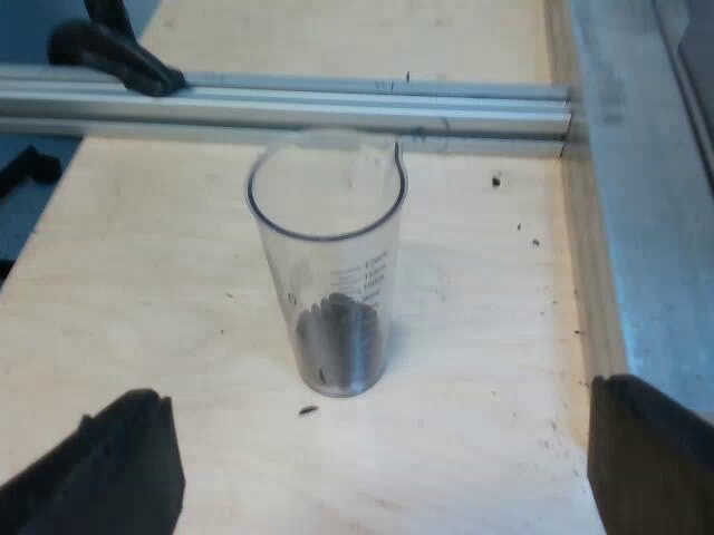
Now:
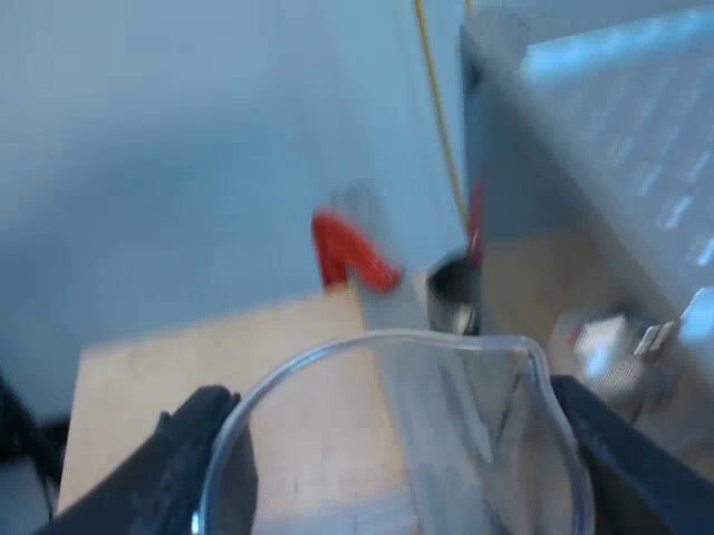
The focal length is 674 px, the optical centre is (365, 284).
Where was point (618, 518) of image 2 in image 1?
on the gripper
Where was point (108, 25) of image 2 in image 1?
out of view
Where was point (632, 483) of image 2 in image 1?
on the gripper
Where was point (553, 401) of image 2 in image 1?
on the gripper
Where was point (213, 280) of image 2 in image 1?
out of view
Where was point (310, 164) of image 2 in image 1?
out of view
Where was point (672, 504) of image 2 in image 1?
on the gripper
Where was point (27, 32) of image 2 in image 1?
out of view
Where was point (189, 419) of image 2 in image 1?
on the gripper
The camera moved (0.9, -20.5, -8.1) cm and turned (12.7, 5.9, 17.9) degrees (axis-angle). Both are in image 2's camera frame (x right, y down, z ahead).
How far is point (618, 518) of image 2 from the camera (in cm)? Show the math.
Match in image 1: it moves with the camera, so can't triangulate
Estimated depth: about 8.1 cm
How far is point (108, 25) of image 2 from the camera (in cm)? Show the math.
Match in image 1: out of view, so can't triangulate
Estimated depth: about 92.5 cm
